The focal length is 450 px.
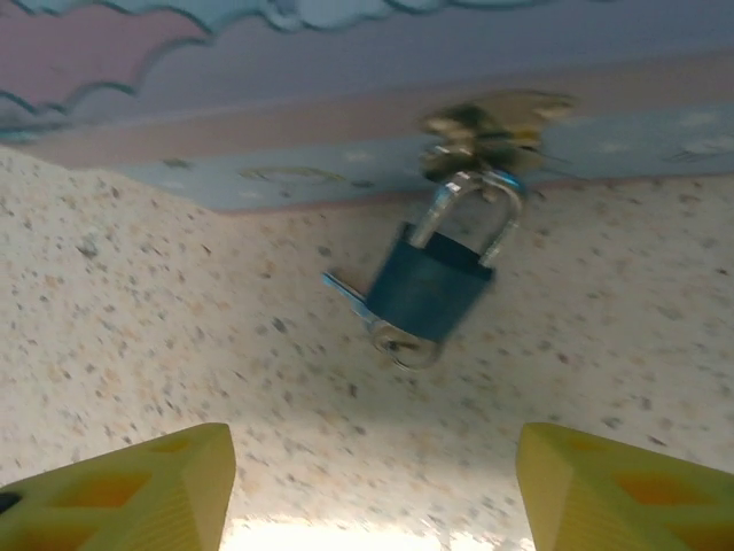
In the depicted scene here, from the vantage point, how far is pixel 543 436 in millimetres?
82

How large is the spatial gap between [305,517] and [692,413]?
11.1 centimetres

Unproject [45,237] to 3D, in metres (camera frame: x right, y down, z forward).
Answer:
(-0.111, -0.015, 0.153)

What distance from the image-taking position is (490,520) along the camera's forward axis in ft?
0.406

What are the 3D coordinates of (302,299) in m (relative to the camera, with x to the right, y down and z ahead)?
(-0.020, 0.006, 0.136)

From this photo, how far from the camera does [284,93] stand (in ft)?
0.200

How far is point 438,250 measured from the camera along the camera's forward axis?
4.00 inches

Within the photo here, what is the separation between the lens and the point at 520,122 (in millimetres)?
70

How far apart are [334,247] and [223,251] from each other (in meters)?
0.036

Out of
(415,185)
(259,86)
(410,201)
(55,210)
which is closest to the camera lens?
(259,86)

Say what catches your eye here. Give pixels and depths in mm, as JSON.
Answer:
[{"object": "key", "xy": [342, 287], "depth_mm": 133}, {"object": "brassy clasp", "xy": [481, 129], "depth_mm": 73}, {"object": "padlock", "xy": [430, 293], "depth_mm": 104}]

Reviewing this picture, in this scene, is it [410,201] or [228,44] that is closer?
[228,44]

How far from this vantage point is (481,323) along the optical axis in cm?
12.7

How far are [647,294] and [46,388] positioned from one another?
189mm

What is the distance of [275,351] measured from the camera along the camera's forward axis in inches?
5.38

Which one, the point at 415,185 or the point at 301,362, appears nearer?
the point at 415,185

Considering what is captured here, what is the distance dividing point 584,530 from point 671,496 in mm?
15

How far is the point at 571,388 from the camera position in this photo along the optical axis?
0.402ft
